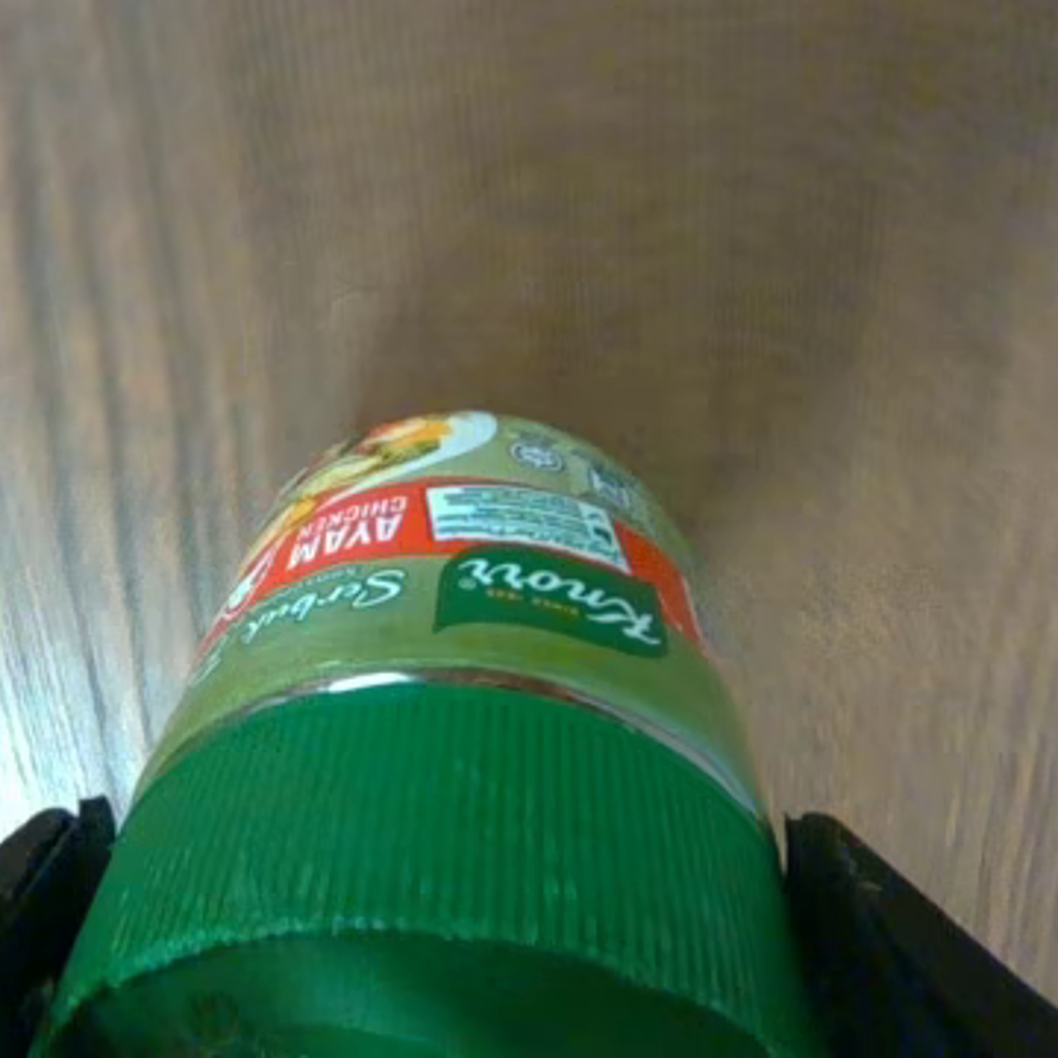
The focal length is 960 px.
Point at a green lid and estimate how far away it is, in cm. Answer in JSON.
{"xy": [436, 871], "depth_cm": 6.2}
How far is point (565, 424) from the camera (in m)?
0.161
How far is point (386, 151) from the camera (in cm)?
14.6
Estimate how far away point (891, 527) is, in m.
0.170
